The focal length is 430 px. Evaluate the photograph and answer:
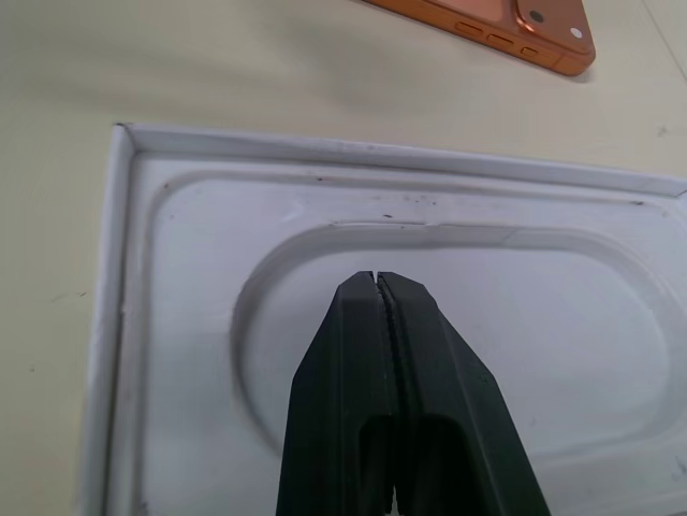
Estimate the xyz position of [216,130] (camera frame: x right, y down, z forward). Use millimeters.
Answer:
(-30, -31, 103)

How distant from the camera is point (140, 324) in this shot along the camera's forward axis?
0.086 meters

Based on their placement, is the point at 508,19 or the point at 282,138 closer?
the point at 282,138

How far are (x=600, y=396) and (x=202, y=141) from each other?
12.5 centimetres

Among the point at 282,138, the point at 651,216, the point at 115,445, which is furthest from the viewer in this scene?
the point at 651,216

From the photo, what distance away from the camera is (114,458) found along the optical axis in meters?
0.075

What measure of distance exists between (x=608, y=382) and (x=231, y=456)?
0.104 meters

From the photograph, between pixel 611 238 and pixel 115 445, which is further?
pixel 611 238

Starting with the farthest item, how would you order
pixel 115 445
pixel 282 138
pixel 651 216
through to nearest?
pixel 651 216, pixel 282 138, pixel 115 445

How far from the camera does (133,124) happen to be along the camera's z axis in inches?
3.86

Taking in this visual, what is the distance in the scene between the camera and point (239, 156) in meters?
0.110

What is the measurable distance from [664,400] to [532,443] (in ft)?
0.168

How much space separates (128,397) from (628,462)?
11.9 cm

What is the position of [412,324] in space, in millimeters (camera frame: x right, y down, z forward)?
(12, 11, 70)

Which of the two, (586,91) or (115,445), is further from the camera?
(586,91)

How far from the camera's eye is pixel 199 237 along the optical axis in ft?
0.319

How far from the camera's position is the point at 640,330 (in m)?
0.130

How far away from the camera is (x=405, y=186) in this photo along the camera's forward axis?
12.2cm

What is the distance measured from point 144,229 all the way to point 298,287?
0.037m

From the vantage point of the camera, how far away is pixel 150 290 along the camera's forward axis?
89 mm

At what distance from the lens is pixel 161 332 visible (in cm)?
8.6

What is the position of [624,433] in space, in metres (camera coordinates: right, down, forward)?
(0.076, 0.046, 0.111)

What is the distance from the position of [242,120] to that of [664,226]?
15.1 cm
